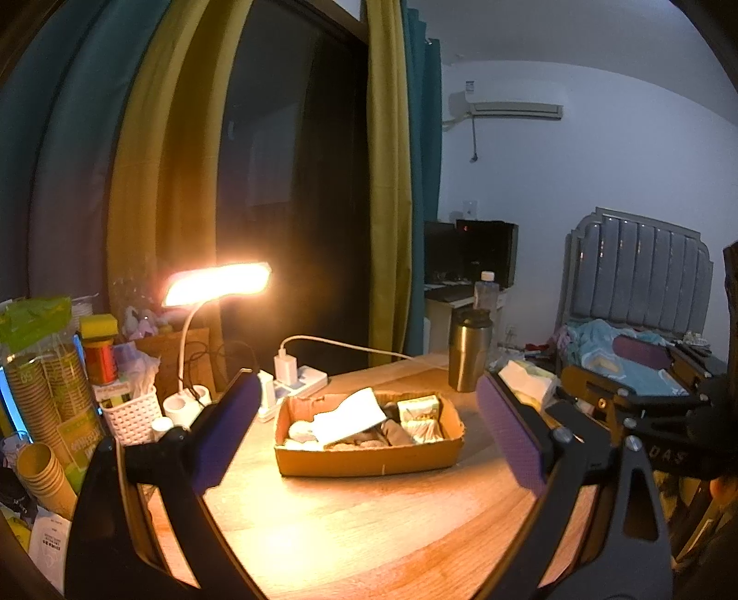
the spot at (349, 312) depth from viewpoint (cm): 121.4
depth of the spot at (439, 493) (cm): 30.6
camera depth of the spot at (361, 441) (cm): 36.7
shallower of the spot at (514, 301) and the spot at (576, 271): spot at (576, 271)
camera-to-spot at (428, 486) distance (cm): 32.1
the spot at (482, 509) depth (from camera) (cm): 26.7
